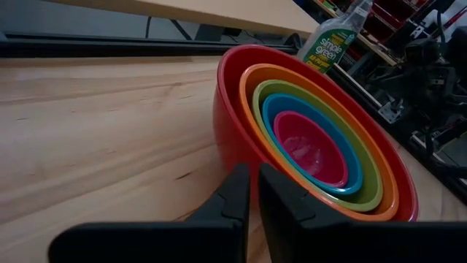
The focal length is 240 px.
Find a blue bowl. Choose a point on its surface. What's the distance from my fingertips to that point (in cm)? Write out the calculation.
Where the fingertips would meet: pixel (257, 175), depth ≈ 11.0 cm
Blue bowl: pixel (279, 102), depth ≈ 31.7 cm
Ahead = object depth - fingertip depth = 31.7 - 11.0 = 20.7 cm
Right of the fingertips ≈ 5.0 cm
Down from the fingertips ≈ -6.1 cm
Distance = sqrt(ahead^2 + right^2 + down^2) = sqrt(20.7^2 + 5.0^2 + (-6.1)^2) = 22.2 cm
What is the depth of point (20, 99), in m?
0.224
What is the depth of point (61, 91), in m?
0.251
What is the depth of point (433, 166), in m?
0.634
